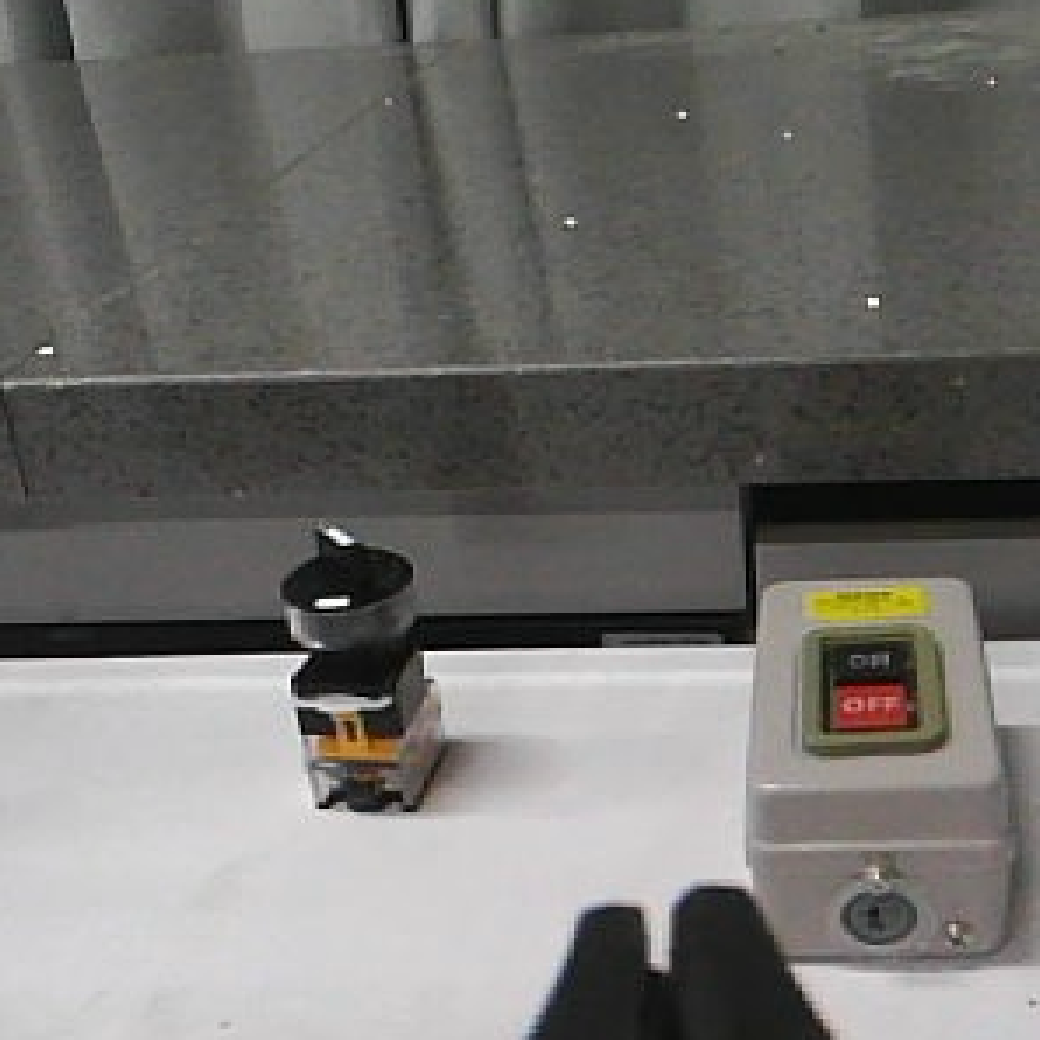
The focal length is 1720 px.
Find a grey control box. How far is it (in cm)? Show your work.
Position in the image: (877, 758)
Edge pixels: (751, 768), (1003, 768)
Apparent size = 1003 - 751 = 252 px
Real size ≈ 5.5 cm
Depth = focal length × real size / apparent size = 1720 × 5.5 / 252 = 37.5 cm
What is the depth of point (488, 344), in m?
0.53
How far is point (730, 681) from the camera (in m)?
0.52
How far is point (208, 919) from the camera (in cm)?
43.4
